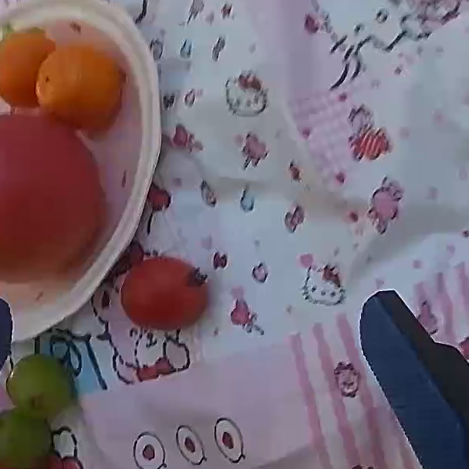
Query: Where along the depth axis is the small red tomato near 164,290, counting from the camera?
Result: 18.3 cm.
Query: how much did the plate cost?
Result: Can't tell from a photo.
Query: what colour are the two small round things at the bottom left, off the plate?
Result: They're green.
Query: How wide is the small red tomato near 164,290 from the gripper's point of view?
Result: 3.4 cm.
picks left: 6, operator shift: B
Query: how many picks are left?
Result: There are 6 picks left.
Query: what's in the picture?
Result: A cartoon-print cloth with round red, orange and green produce on and beside a pale plate, plus dark gripper fingers at the edges.
